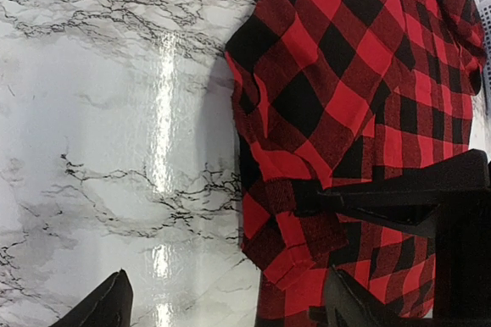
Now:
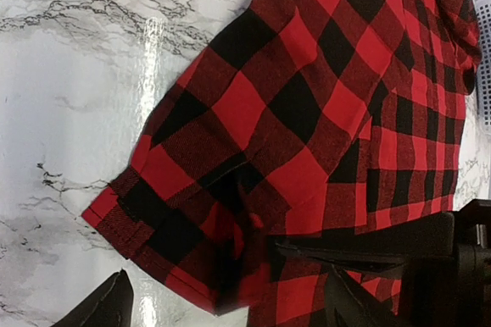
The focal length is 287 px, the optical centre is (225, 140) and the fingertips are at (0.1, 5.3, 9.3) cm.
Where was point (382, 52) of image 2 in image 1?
[382, 53]
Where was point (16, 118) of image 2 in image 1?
[42, 113]
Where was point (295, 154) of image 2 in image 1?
[297, 147]
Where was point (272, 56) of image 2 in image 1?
[276, 58]
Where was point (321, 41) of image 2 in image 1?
[322, 43]
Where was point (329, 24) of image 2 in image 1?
[329, 29]
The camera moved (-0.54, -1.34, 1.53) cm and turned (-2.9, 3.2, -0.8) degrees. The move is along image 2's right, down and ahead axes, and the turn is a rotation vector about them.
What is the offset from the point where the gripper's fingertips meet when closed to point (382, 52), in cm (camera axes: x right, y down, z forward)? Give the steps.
Match in image 1: (382, 53)
Lens distortion: too large to triangulate
Depth by eye: about 23.6 cm
Right of the camera: about 14.9 cm
Down from the camera: about -8.4 cm
Offset = (right, down, depth) - fingertips = (14.9, -8.4, 23.6) - (0.1, 5.3, 9.3) = (14.8, -13.7, 14.3) cm
Between the fingers? no
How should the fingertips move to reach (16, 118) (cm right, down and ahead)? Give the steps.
Match in image 1: (42, 113)
Lens distortion: significant, but it mostly cancels in the depth
Without the rotation = (42, 113) rotated by (2.9, -3.2, 0.8) degrees = (18, 94)
Parallax in y = 94 - 118 = -24 px
Pixels from centre = 94 - 140 = -46 px
Depth = (focal length * move down - pixels from centre * move ahead) / parallax = (287 * (-1.34) - (-46) * 1.53) / (-24) = (-384.58 - (-70.38)) / (-24) = -314.2 / (-24) = 13.1 cm
Right of the camera: about -11.7 cm
Down from the camera: about -1.2 cm
Offset = (right, down, depth) - fingertips = (-11.7, -1.2, 13.1) - (0.1, 5.3, 9.3) = (-11.8, -6.5, 3.8) cm
Between the fingers? no
